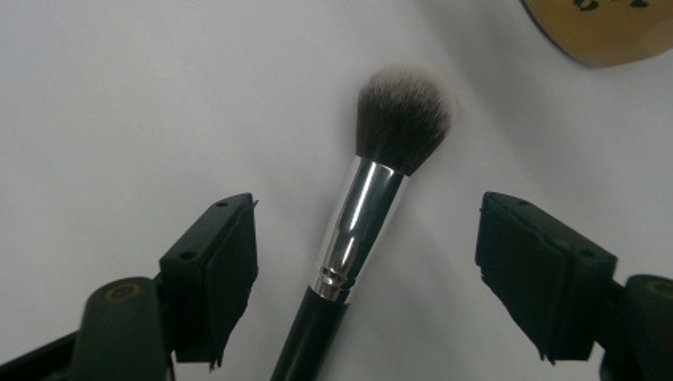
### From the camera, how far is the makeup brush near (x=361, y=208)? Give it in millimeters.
Around 119 millimeters.

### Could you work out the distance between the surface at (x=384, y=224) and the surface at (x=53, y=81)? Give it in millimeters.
Around 140 millimeters.

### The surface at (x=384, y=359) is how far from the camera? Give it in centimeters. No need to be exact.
Around 14 centimeters.

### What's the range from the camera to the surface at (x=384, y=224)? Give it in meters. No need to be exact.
Around 0.12 meters.

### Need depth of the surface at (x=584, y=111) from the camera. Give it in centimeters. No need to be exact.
Around 13 centimeters.

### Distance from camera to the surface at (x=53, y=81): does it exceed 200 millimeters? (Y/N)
N.

